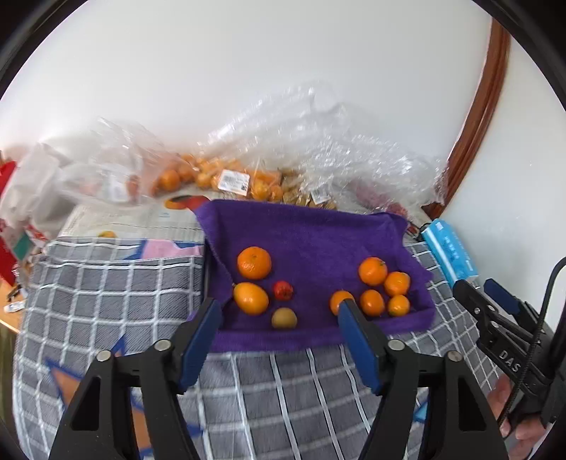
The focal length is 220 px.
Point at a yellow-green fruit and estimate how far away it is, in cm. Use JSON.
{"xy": [284, 317], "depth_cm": 21.8}
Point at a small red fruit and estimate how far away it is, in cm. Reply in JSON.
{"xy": [282, 290], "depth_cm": 24.7}
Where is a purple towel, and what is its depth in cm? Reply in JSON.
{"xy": [311, 230], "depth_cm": 35.7}
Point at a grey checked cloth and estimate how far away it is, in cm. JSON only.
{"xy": [283, 389], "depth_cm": 18.6}
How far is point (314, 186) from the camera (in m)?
0.372
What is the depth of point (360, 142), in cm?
32.5
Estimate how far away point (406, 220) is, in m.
0.392
